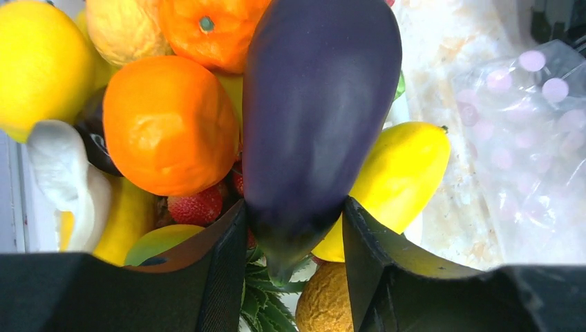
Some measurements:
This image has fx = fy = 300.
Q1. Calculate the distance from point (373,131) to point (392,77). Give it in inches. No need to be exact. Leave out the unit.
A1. 1

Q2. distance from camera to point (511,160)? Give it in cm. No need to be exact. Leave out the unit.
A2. 40

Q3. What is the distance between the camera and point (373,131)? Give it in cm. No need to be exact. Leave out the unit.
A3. 13

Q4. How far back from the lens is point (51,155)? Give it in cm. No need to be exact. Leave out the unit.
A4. 18

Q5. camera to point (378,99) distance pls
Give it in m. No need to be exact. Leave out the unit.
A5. 0.12

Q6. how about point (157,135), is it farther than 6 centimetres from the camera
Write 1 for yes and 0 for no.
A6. 1

